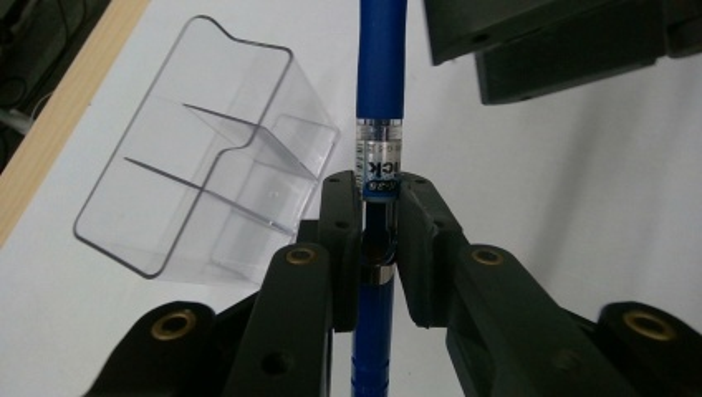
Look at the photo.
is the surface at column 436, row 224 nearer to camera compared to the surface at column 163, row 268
yes
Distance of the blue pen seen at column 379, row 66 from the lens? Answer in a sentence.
The blue pen seen at column 379, row 66 sits about 0.095 m away.
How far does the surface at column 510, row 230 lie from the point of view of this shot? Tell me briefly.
Estimated at 0.213 m.
